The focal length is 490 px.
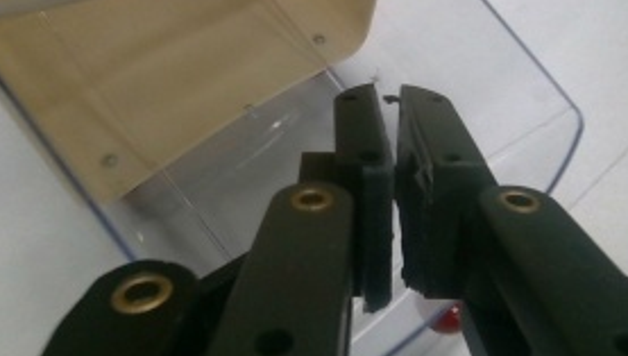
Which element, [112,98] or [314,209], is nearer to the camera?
[314,209]

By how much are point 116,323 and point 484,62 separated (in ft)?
0.692

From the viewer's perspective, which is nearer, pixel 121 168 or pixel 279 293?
pixel 279 293

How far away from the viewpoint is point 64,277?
17.1 centimetres

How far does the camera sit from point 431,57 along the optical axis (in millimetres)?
227

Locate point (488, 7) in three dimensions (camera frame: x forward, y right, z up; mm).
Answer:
(246, 90, 88)

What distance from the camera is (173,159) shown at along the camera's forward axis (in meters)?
0.177

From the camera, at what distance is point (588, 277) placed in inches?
2.41

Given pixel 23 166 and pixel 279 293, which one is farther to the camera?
pixel 23 166

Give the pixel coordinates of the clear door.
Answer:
[508,94]

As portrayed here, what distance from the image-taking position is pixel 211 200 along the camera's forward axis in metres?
0.186

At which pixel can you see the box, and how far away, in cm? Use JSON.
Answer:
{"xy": [202, 28], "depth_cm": 20.2}

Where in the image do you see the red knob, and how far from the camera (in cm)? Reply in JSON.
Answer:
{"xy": [445, 320], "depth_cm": 13.3}

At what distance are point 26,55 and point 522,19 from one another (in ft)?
0.731

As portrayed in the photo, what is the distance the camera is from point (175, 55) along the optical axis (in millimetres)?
196

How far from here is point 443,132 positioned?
93 millimetres

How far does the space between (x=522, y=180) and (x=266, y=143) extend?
0.353 feet

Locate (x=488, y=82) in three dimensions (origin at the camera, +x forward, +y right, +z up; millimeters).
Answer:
(223, 82, 44)

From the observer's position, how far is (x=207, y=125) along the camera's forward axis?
0.600ft

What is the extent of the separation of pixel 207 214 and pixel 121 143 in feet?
0.127
